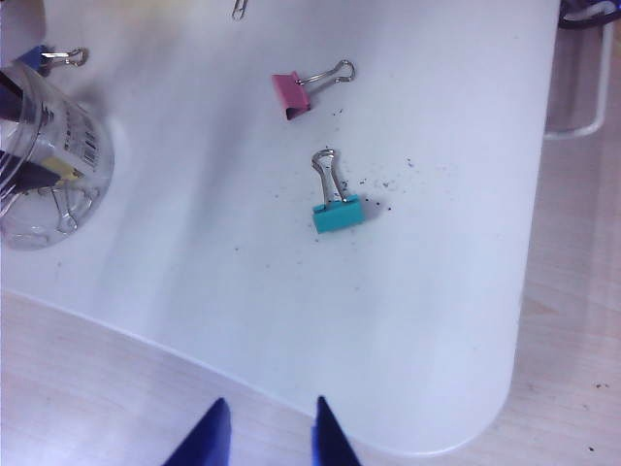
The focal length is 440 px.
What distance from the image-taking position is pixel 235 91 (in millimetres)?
278

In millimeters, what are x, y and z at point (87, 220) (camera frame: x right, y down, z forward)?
(-140, -7, 271)

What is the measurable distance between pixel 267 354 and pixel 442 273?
0.10 m

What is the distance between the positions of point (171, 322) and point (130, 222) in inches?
2.66

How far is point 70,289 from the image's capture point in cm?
26.0

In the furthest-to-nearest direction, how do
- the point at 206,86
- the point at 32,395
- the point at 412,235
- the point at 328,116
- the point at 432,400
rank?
1. the point at 32,395
2. the point at 206,86
3. the point at 328,116
4. the point at 412,235
5. the point at 432,400

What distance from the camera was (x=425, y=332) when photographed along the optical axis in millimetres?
216

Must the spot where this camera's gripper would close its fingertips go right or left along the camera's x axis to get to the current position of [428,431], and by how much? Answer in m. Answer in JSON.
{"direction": "right", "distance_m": 0.061}

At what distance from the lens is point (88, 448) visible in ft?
0.95

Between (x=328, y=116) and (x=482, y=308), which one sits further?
(x=328, y=116)

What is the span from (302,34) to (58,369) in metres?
0.28

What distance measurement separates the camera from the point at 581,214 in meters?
0.28

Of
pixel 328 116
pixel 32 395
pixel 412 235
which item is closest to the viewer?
pixel 412 235

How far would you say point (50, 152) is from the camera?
245mm

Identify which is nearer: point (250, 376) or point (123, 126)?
point (250, 376)

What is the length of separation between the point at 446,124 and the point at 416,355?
12.5 cm

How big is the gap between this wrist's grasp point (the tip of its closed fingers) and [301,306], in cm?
13.5

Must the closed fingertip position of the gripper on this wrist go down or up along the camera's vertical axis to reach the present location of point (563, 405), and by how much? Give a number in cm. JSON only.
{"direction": "down", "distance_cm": 6.0}

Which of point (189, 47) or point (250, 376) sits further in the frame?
point (189, 47)

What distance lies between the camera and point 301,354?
0.22 meters

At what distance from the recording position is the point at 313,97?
0.27 m

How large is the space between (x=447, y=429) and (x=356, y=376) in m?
0.05

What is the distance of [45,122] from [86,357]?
0.16m

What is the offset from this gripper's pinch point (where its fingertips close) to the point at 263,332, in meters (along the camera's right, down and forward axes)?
(-0.019, 0.016, 0.136)

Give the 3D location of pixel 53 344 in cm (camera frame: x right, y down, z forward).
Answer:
(-18.7, 8.0, 31.6)

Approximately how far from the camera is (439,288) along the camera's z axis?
22.0cm

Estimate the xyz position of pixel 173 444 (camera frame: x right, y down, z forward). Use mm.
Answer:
(-91, 135, 281)
